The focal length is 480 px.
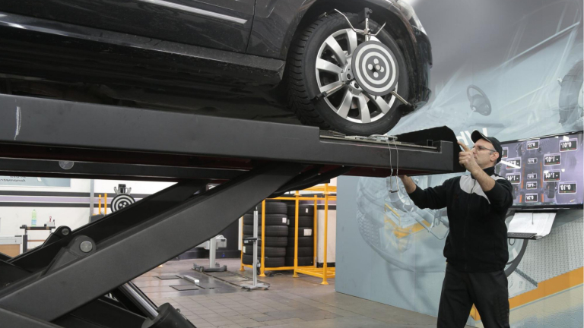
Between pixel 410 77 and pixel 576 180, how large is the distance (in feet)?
6.83

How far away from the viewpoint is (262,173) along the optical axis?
1.65 meters

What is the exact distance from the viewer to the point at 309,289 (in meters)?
6.56

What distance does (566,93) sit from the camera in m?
3.86

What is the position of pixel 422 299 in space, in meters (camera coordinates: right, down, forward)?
(1.38, 1.43, 5.05)

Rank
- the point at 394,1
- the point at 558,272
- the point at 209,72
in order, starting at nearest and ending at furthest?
the point at 209,72 < the point at 394,1 < the point at 558,272

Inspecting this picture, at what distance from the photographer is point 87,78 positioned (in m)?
1.77

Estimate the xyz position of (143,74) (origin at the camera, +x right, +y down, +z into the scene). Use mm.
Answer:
(-542, -329, 1745)

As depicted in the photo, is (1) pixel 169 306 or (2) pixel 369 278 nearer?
(1) pixel 169 306

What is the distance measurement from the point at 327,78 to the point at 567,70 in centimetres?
273

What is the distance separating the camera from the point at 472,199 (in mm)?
2611

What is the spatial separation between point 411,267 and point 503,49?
94.4 inches

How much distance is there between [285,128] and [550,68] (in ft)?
11.0

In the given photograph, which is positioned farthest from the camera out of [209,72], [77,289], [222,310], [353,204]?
[353,204]

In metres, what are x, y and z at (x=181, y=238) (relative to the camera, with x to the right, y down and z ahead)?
(-0.34, 0.23, 1.48)

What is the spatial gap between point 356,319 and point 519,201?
1.98 meters

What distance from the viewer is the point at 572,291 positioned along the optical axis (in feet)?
12.2

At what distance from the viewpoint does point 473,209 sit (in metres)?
2.61

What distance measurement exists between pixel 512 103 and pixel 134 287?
3.57 meters

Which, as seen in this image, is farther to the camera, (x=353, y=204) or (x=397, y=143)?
(x=353, y=204)

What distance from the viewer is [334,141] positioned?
1.63 m

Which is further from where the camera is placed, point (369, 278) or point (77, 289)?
point (369, 278)

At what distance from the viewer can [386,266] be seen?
18.2 feet
